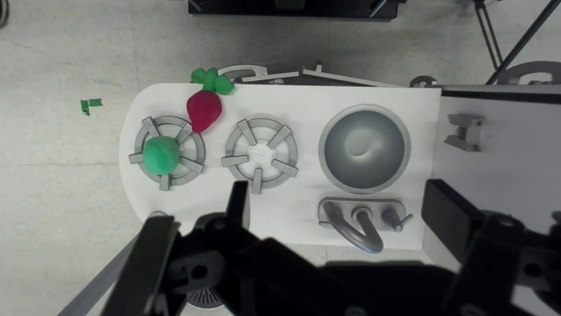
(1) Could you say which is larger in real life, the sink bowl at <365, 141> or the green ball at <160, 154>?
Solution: The sink bowl
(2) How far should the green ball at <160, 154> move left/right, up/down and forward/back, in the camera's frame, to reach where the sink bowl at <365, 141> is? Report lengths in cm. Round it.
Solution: Right 35 cm, up 2 cm, forward 6 cm
